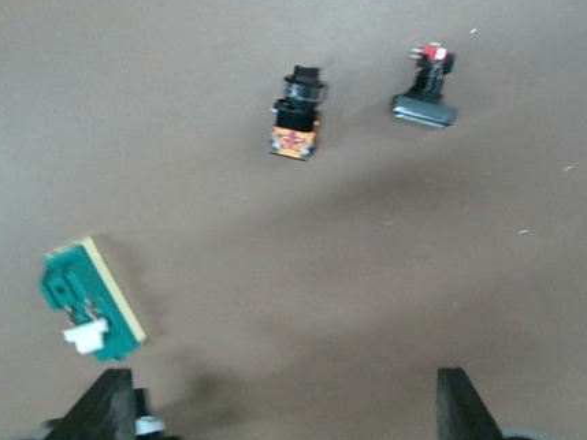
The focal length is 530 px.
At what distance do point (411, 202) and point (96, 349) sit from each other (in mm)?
338

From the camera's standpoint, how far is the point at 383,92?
1.451ft

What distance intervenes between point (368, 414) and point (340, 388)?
4.2 centimetres

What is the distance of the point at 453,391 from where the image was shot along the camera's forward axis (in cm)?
13.2

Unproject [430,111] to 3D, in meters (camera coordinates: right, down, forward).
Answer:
(0.109, -0.087, 0.414)

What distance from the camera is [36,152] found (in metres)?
0.508

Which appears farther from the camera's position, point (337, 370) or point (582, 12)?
point (337, 370)

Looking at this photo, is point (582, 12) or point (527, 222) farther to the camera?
point (527, 222)

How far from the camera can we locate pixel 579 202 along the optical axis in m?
0.450

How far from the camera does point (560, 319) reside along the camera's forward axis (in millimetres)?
489

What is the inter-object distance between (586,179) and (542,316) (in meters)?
0.136

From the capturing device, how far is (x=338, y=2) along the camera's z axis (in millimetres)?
423

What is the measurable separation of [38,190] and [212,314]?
20.8 centimetres

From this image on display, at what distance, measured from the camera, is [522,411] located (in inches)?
20.81

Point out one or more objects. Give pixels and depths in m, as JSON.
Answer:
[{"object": "switch", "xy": [92, 299], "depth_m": 0.515}]

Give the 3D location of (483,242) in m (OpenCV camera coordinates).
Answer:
(0.173, 0.020, 0.475)

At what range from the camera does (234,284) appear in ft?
1.727

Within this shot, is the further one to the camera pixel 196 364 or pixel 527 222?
pixel 196 364
